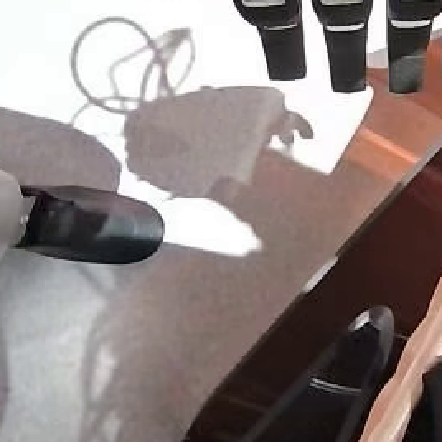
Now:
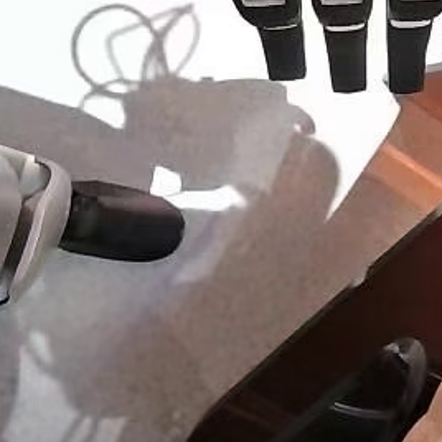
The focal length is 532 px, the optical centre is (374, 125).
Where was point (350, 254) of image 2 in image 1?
[334, 239]
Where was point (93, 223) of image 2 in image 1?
[69, 227]
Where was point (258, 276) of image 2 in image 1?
[244, 268]
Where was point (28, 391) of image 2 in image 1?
[24, 399]
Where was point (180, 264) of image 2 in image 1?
[165, 263]
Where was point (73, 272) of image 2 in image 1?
[56, 278]
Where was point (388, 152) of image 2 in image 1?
[366, 136]
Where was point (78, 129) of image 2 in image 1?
[51, 137]
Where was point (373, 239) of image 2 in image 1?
[357, 224]
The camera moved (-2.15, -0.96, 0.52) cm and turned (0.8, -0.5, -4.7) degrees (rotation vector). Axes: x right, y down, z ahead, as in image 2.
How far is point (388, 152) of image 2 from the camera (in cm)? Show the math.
Same point in image 1: (366, 136)
Lens distortion: small
Corrected for the turn = (366, 136) rotated by (-0.8, 0.5, 4.7) degrees = (369, 143)
Parallax in x = 369 − 388 = -19 px
Pixels from centre = 369 − 374 = -5 px
Depth = (focal length × move right − pixels from centre × move ahead) ÷ parallax = (532 × (-2.15) − (-5) × 0.52) ÷ (-19) = (-1143.8 − (-2.6)) ÷ (-19) = -1141.2 ÷ (-19) = 60.1 cm
